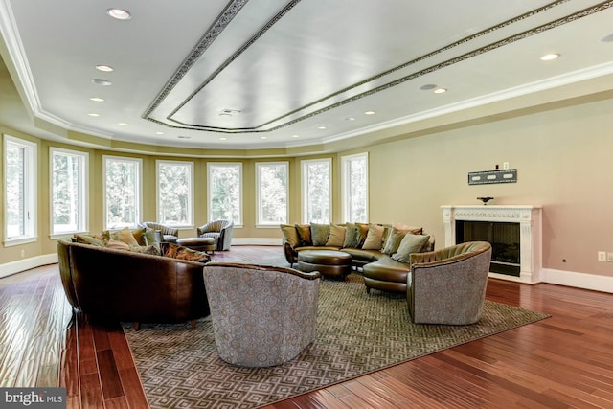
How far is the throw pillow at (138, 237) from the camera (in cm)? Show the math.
Edge pixels: (139, 227), (139, 245)
Physical size ≈ 34.1 cm
Size in the image = 245 - 227 = 18 px
Focal length ≈ 360 px
Distance from the camera = focal length × physical size / size in the image = 360 × 34.1 / 18 = 682.0 cm
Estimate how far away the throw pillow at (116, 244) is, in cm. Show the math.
Edge pixels: (106, 243), (130, 248)
Physical size ≈ 29.1 cm
Size in the image = √((130 - 106)² + (248 - 243)²) = 25 px
Distance from the camera = focal length × physical size / size in the image = 360 × 29.1 / 25 = 419.0 cm
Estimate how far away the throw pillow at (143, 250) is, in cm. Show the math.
Edge pixels: (129, 248), (159, 252)
Physical size ≈ 35.3 cm
Size in the image = √((159 - 129)² + (252 - 248)²) = 30 px
Distance from the camera = focal length × physical size / size in the image = 360 × 35.3 / 30 = 423.6 cm
